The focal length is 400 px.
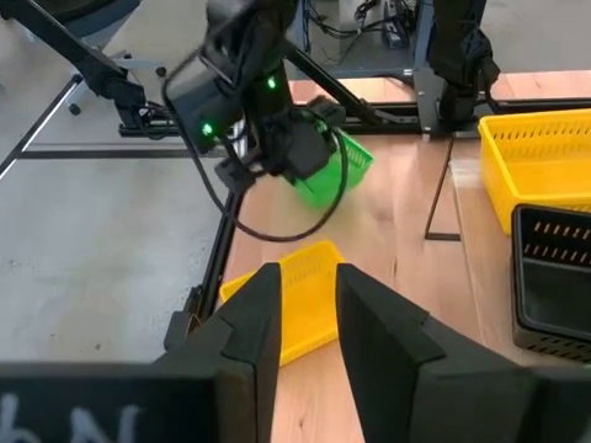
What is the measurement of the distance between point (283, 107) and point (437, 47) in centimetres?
33.8

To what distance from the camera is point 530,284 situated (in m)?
0.354

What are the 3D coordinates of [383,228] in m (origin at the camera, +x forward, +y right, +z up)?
(0.603, 0.129, -0.010)

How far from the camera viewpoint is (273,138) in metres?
0.448

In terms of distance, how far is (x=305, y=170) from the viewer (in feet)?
1.519

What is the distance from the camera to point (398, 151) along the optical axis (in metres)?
0.710

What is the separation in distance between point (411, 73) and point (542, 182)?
50.6 centimetres

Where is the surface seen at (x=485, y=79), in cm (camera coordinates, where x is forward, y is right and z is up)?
(64.3, 29.7, 22.3)

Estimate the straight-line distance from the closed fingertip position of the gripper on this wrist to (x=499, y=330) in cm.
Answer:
28.5

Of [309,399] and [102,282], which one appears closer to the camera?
[309,399]

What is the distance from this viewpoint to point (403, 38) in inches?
94.49

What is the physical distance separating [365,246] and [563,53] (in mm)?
2468

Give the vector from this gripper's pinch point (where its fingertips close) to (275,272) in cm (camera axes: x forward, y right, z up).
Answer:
(-1.0, -0.8, 0.5)

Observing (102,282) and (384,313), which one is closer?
(384,313)

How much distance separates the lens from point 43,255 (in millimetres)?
1731

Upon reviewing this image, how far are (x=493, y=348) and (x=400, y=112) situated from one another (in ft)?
1.782

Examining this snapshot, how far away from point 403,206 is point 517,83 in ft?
1.317

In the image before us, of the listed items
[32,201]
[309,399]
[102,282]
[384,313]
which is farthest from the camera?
[32,201]

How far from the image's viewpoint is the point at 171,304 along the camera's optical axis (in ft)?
4.958

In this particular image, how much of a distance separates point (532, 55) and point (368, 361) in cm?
280.4

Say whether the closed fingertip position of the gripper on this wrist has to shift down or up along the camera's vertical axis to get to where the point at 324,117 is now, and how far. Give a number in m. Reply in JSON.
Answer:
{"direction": "up", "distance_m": 0.150}

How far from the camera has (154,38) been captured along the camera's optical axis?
2946 mm

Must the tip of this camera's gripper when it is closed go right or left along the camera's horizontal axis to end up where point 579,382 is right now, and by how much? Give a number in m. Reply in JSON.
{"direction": "right", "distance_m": 0.022}

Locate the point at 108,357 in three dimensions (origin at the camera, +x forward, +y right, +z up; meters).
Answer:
(1.380, -0.670, -0.488)

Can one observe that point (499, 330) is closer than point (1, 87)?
Yes

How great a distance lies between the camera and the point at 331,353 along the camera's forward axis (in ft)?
1.585

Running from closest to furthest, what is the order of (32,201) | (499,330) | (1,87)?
1. (499,330)
2. (32,201)
3. (1,87)
